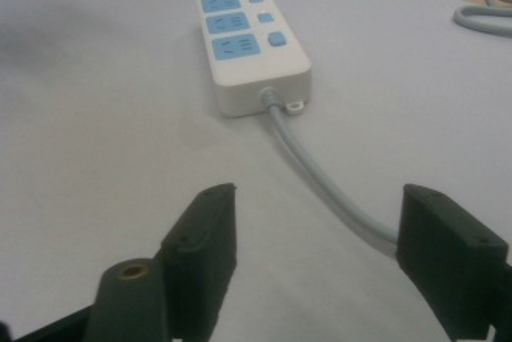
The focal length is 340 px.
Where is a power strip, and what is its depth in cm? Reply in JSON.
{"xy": [256, 53], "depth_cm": 25.2}
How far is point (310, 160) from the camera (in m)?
0.216
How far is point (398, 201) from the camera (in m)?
0.200
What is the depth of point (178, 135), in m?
0.242
